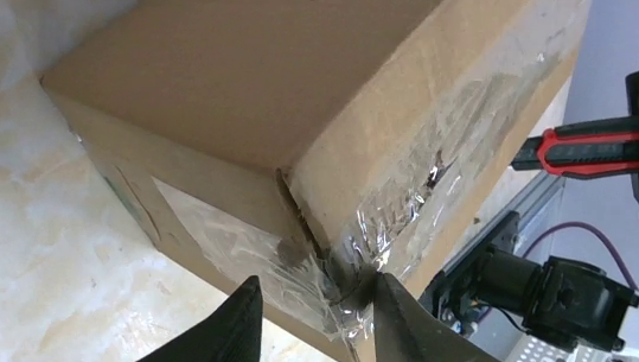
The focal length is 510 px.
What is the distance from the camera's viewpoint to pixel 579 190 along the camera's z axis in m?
0.802

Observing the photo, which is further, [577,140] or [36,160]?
[577,140]

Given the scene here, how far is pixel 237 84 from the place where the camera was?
134 mm

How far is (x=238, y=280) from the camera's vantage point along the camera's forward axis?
0.577ft

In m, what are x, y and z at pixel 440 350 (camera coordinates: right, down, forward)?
(0.021, 0.030, 0.088)

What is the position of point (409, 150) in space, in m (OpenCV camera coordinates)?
(0.025, -0.008, 0.141)

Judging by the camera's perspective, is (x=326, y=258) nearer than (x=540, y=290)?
Yes

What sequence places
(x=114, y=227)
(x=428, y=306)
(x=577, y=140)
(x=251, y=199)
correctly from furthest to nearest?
(x=428, y=306)
(x=577, y=140)
(x=114, y=227)
(x=251, y=199)

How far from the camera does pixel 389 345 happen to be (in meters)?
0.110

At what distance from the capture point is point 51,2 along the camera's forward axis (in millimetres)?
175

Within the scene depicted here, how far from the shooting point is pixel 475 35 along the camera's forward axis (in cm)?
15.2

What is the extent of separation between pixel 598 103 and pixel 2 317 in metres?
0.747

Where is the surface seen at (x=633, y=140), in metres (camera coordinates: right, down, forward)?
(0.168, -0.021, 0.274)

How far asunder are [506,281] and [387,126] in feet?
1.534

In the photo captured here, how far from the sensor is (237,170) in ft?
0.374

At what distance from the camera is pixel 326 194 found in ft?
0.384

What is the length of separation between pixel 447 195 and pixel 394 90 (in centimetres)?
5.6

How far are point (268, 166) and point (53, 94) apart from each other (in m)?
0.102

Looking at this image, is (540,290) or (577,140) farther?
(540,290)

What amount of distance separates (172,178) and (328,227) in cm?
5.3

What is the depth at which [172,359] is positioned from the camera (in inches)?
3.31

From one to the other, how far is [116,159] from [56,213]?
44mm

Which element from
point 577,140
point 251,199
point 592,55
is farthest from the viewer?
point 592,55
